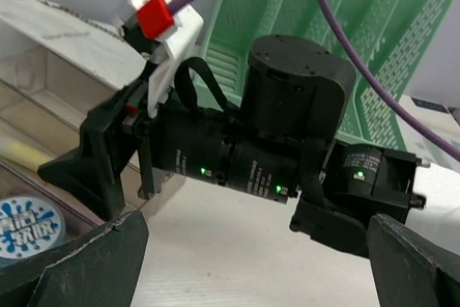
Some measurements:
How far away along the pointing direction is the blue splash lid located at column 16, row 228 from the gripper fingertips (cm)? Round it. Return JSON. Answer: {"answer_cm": 9}
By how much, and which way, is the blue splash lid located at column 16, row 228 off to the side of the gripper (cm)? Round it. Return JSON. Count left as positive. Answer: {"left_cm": 20}
